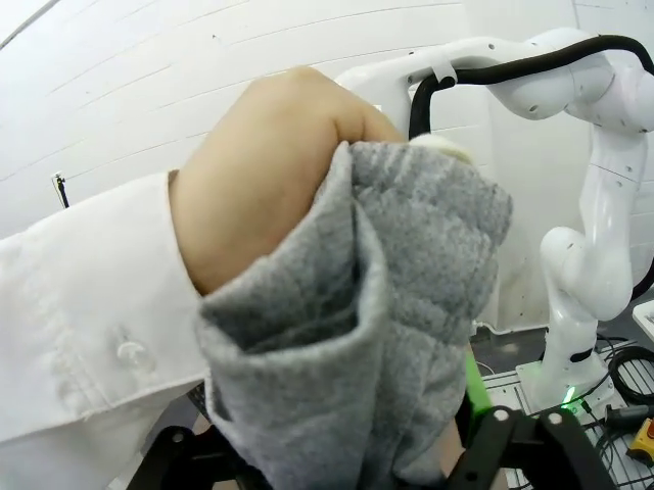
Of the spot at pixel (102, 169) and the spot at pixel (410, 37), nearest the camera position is the spot at pixel (410, 37).
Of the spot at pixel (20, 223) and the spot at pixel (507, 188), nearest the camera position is the spot at pixel (507, 188).
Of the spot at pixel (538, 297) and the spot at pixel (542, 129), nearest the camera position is the spot at pixel (542, 129).
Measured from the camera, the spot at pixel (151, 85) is 5 feet away.
